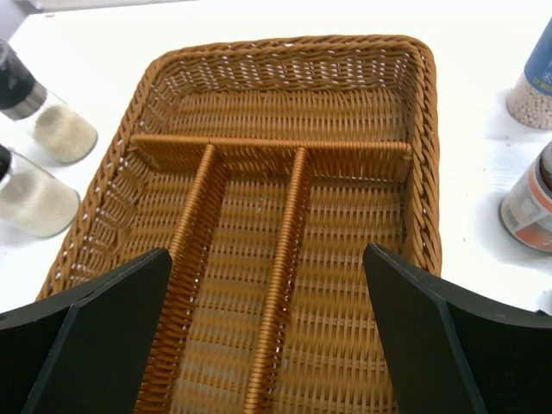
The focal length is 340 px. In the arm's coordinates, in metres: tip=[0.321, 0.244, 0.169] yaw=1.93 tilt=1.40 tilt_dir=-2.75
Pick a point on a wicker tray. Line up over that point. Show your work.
Wicker tray: at (261, 159)
Spot straight below the gripper: (310, 319)
Error right in the image: about -0.031 m
Error up in the image: about 0.136 m
Image right, in the arm's axes = (cos(yaw), sin(yaw)) = (cos(1.93), sin(1.93)) = (-0.352, 0.936)
Image up, in the arm's axes = (-sin(yaw), cos(yaw)) = (-0.936, -0.352)
Move = error right * image right + error up * image up = -0.031 * (-0.352, 0.936) + 0.136 * (-0.936, -0.352) = (-0.116, -0.077) m
Goal = tip + move = (0.321, 0.244) + (-0.116, -0.077) = (0.205, 0.167) m
Length of the move = sqrt((-0.116)^2 + (-0.077)^2) = 0.139 m
Lined up before the move (within 0.02 m)? 0.139 >= 0.02, so no
